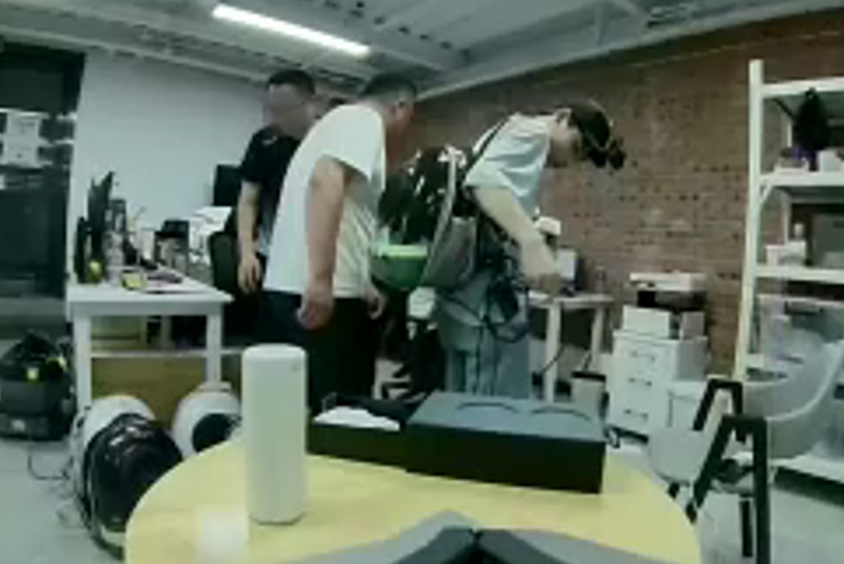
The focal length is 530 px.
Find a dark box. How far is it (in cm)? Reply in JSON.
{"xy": [460, 432], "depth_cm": 62.9}
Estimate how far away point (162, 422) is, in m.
1.913
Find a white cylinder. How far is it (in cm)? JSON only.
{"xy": [271, 432], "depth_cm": 47.4}
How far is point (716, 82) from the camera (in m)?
3.150
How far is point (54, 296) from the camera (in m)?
4.214
